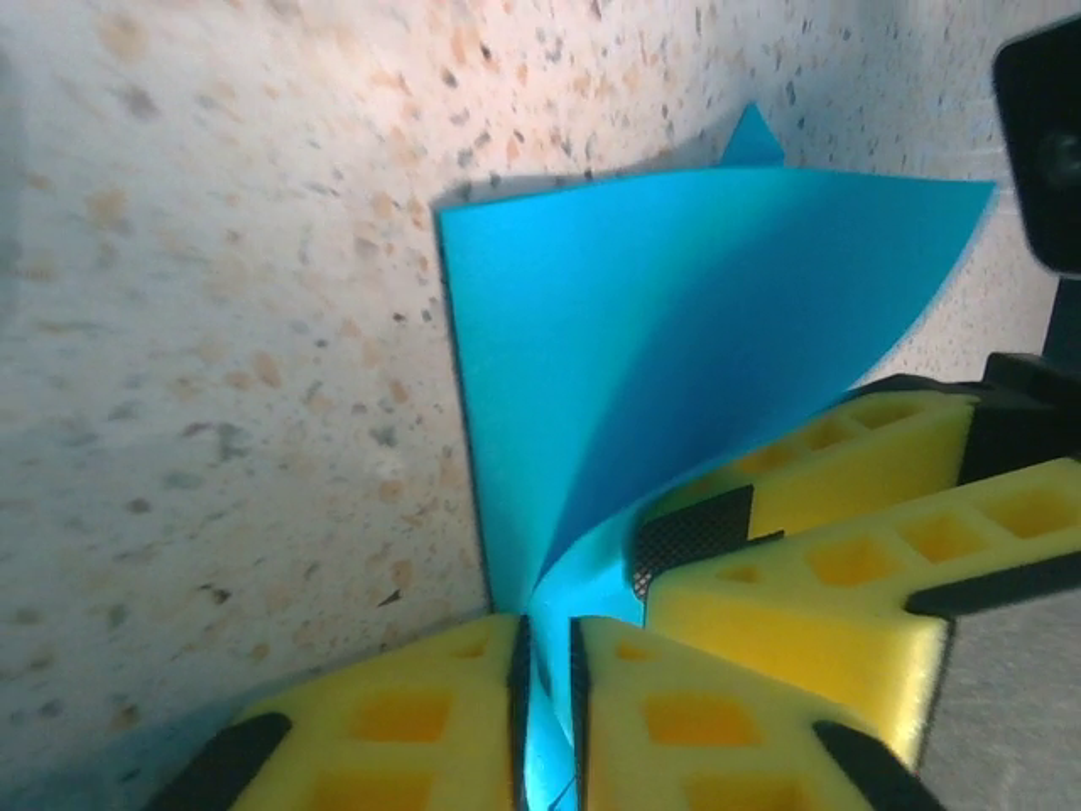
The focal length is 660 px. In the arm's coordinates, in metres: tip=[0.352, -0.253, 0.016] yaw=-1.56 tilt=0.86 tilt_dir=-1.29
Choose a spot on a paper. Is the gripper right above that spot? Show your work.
Paper: pixel (654, 325)
Spot straight below the gripper: (517, 628)
Gap right in the image ≈ 0.028 m
Gap up in the image ≈ 0.043 m
Image right, in the arm's axes = (cos(yaw), sin(yaw)) = (cos(-1.56), sin(-1.56)) = (0.011, -1.000)
Image up, in the arm's axes = (-sin(yaw), cos(yaw)) = (1.000, 0.011)
Move = gap right * image right + gap up * image up = 0.028 * (0.011, -1.000) + 0.043 * (1.000, 0.011) = (0.043, -0.028) m
Target = tip + move = (0.352, -0.253) + (0.043, -0.028) = (0.395, -0.281) m
Distance to move = sqrt(0.043^2 + (-0.028)^2) = 0.051 m
Lined up (within 0.02 m)? 0.051 >= 0.02, so no
